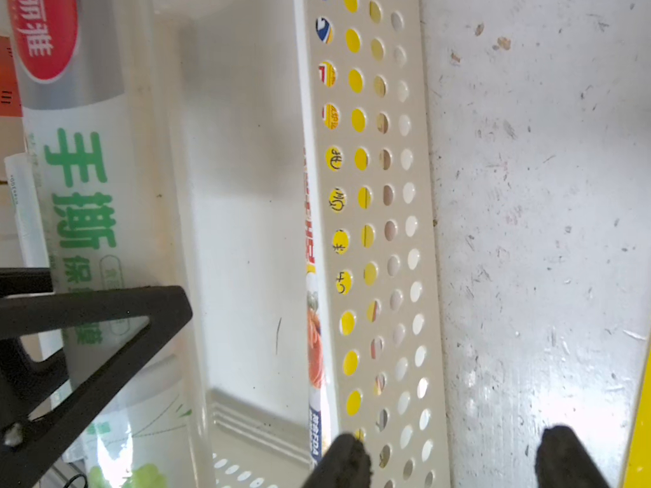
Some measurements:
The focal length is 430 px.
the spot at 358,362 range from camera:
17.0 cm
the spot at 19,5 distance from lens:
18.6 cm
distance camera to the spot at 44,301:
18.5 cm
camera range to the spot at 483,482:
21.0 cm
the spot at 400,131 depth (from camera):
18.9 cm
